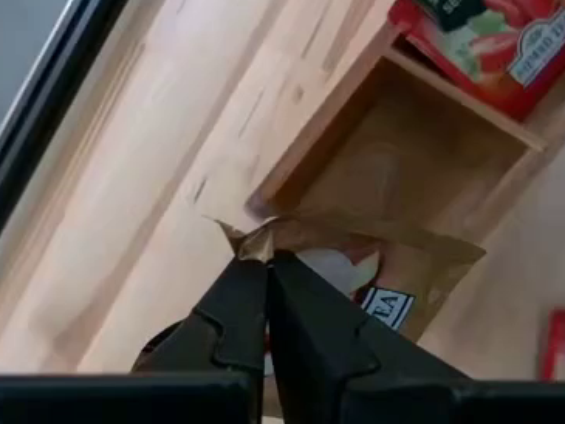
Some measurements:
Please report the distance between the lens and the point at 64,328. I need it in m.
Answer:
Maybe 0.280 m.
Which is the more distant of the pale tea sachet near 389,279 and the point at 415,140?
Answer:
Looks like the point at 415,140.
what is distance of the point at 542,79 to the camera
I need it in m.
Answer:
0.210 m, roughly.
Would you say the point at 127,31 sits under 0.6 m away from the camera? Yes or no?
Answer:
yes
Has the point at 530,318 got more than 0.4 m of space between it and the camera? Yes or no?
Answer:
no
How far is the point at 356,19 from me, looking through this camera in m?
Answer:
Approximately 0.254 m.
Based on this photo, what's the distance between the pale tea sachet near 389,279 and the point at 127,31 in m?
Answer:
~0.247 m
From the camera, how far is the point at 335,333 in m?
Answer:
0.070 m, roughly.
